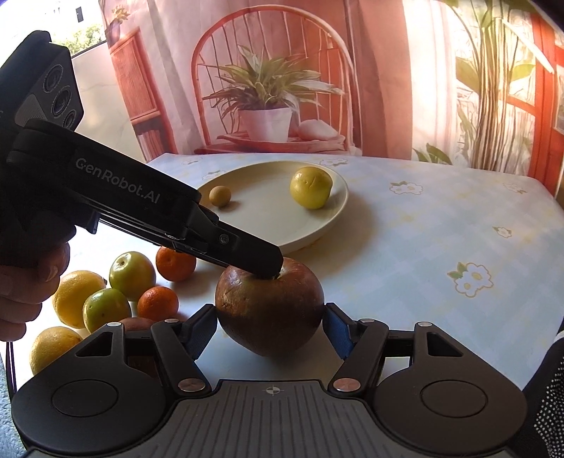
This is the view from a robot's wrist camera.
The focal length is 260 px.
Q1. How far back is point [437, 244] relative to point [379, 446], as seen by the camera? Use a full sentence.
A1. In this image, point [437, 244] is behind point [379, 446] by roughly 7.1 inches.

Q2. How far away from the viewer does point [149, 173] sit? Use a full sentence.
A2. The distance between the camera and point [149, 173] comes out to 3.2 inches.

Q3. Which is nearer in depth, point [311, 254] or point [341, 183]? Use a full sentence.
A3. Between point [341, 183] and point [311, 254], the nearer to the camera turns out to be point [311, 254].

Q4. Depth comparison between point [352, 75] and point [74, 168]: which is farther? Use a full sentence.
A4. In this photo, of point [352, 75] and point [74, 168], the more distant one is point [352, 75].

